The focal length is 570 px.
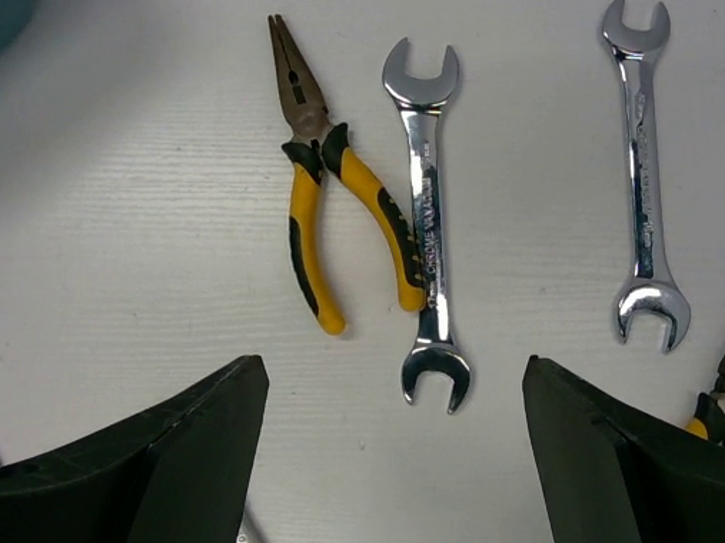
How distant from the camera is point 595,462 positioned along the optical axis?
0.091 meters

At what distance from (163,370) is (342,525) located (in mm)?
117

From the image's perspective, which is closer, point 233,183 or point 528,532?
point 528,532

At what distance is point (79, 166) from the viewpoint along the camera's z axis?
29.9 centimetres

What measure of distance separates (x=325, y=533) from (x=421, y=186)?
17.6 centimetres

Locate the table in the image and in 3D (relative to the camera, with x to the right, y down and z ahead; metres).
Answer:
(393, 372), at (0.015, 0.049, 0.273)

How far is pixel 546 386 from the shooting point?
12.2 centimetres

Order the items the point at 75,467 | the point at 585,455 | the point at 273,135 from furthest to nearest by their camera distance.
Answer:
the point at 273,135 > the point at 585,455 > the point at 75,467

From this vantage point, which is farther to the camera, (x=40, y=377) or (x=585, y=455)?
(x=40, y=377)

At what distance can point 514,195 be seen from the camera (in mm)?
271

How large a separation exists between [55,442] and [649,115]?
1.110ft

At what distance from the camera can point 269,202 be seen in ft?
0.937

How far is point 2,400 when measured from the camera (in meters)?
0.296

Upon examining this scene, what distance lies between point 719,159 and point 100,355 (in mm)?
320

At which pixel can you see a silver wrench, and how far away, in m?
[425,236], 0.273 m

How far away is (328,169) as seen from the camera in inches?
10.90

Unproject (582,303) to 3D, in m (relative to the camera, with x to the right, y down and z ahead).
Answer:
(0.105, 0.015, 0.264)

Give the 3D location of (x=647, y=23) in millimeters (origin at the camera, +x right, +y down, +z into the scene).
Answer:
(138, -121, 269)

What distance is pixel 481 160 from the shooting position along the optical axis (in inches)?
10.80
